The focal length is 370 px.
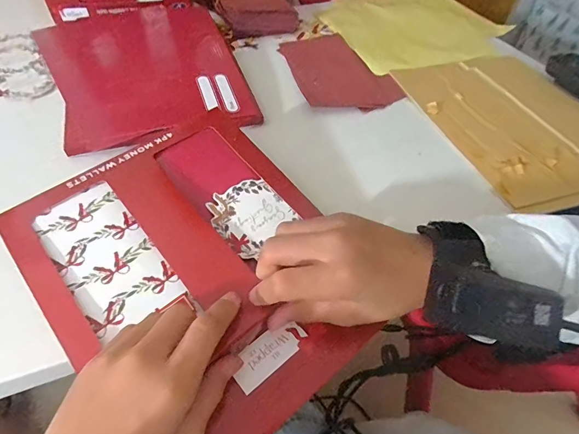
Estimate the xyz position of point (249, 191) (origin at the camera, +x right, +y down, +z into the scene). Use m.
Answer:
(-0.032, -0.020, 0.291)

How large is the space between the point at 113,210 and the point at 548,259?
0.969 ft

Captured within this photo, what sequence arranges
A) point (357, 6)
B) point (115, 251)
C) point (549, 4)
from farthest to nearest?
point (549, 4) > point (357, 6) > point (115, 251)

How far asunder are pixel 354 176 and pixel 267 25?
0.32 m

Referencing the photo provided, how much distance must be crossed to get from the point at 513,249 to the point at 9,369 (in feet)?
1.09

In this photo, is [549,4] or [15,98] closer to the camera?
[15,98]

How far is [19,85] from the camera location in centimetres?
42.0

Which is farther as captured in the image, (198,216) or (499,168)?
(499,168)

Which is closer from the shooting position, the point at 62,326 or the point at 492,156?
the point at 62,326

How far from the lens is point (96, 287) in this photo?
24.4 cm

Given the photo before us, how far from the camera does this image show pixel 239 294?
239mm

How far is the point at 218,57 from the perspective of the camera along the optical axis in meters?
0.45

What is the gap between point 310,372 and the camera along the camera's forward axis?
24.9 centimetres

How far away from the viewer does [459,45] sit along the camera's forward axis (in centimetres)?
54.5

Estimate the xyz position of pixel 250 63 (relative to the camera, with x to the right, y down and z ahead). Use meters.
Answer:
(-0.049, -0.196, 0.471)

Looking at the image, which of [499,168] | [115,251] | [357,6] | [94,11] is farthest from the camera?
[357,6]

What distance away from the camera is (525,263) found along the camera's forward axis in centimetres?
22.2

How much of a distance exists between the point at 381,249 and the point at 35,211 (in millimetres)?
248

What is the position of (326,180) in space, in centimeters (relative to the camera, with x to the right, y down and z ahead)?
(3.6, -3.5, 35.1)

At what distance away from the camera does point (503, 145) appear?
0.39 meters

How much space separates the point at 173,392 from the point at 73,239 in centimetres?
15.1

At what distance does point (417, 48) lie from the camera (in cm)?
52.2

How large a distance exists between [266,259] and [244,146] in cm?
12.7
